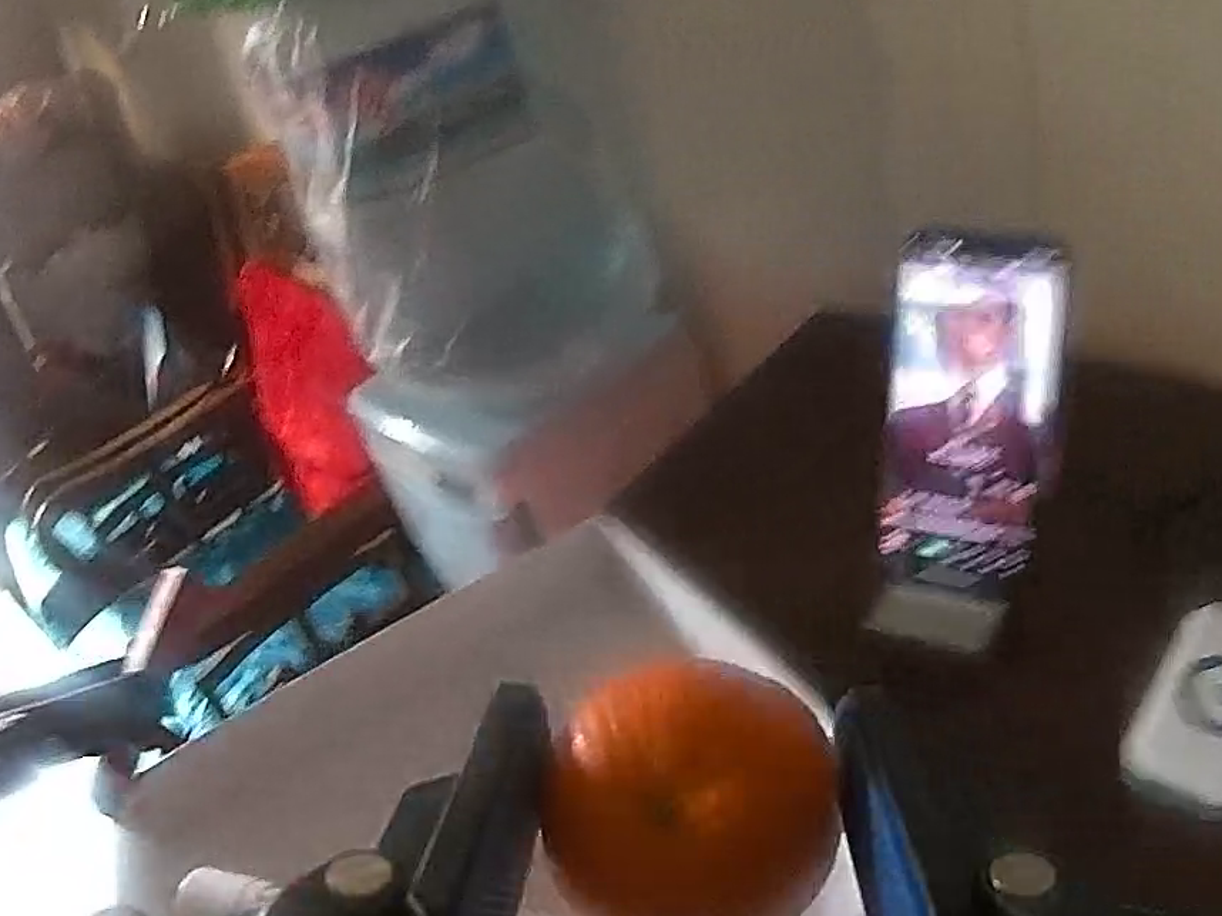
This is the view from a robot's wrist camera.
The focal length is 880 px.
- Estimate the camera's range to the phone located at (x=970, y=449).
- That's 15 inches.
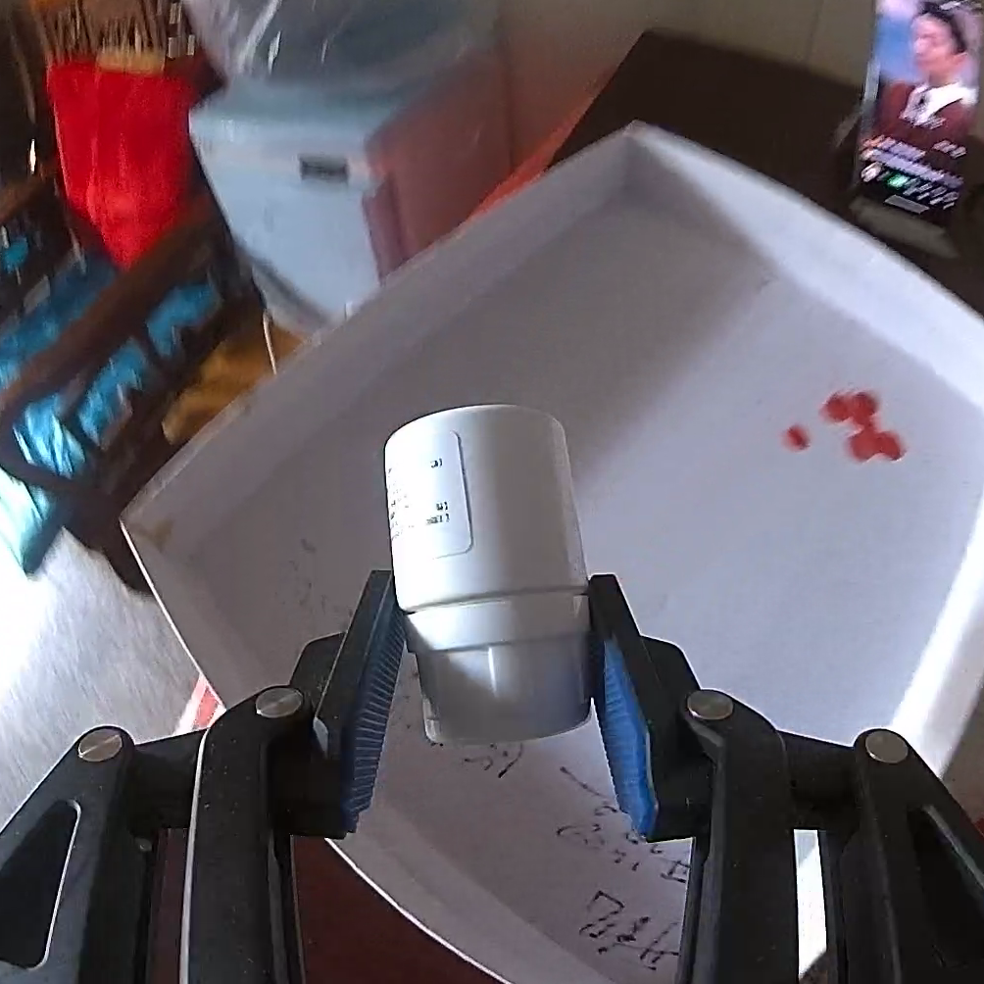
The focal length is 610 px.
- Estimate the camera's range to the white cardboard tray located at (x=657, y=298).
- That's 11 inches.
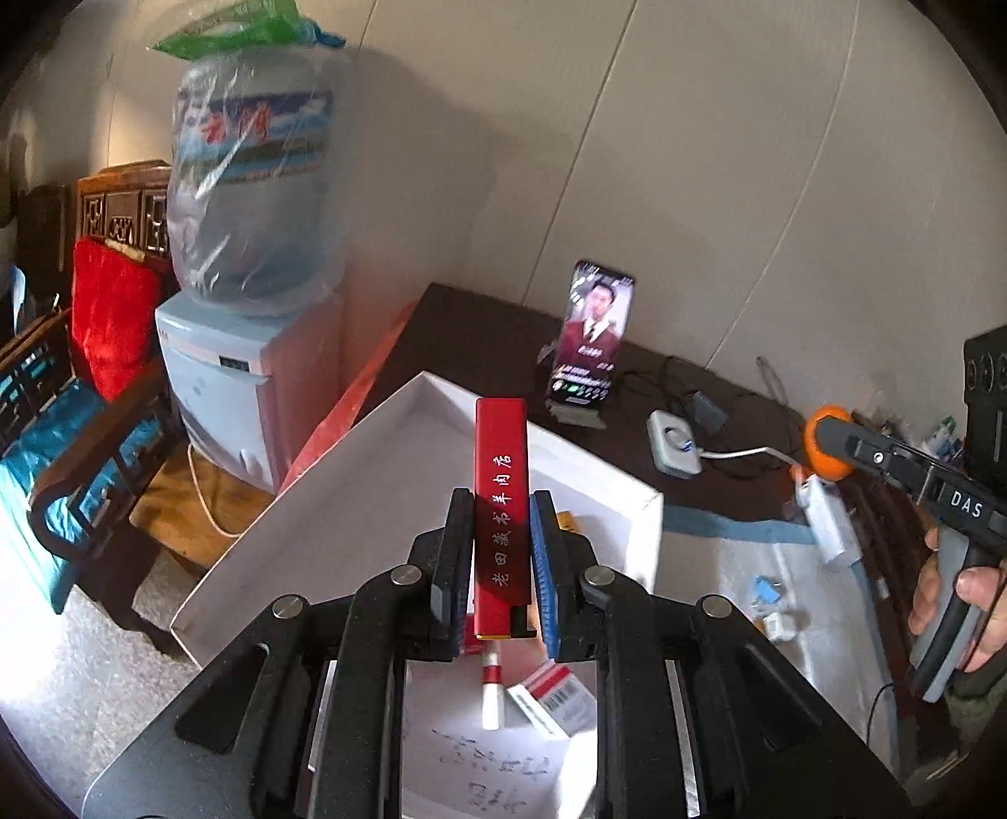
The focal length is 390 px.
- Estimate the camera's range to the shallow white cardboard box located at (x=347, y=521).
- That's 10 inches.
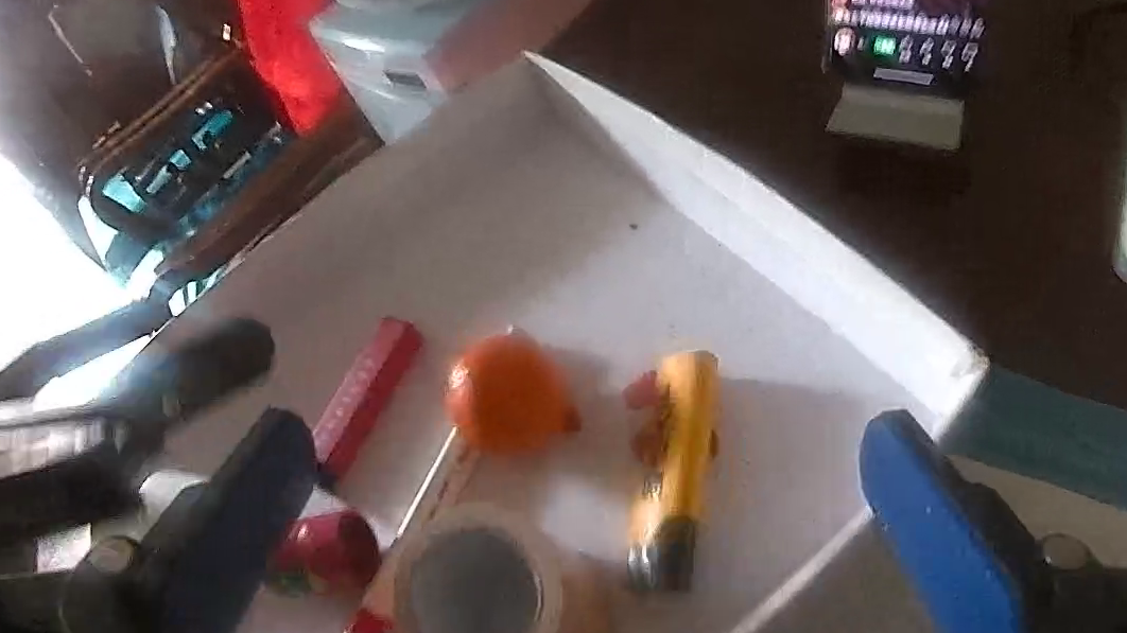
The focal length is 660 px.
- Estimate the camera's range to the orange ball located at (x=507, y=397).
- That's 8 inches.
